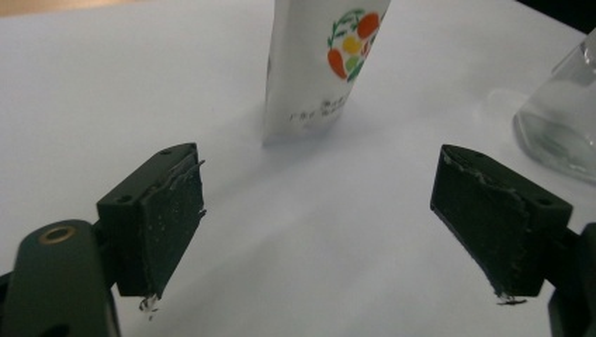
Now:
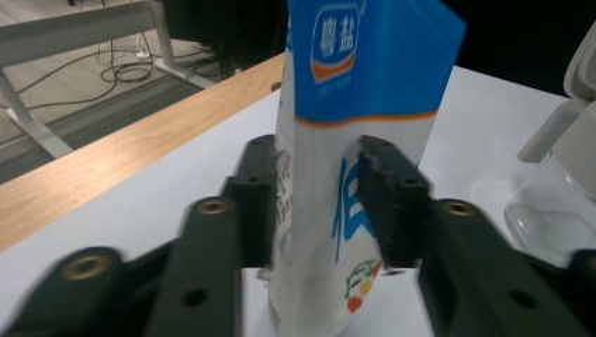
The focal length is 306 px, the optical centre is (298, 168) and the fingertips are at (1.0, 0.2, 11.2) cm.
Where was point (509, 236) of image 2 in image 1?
[513, 141]
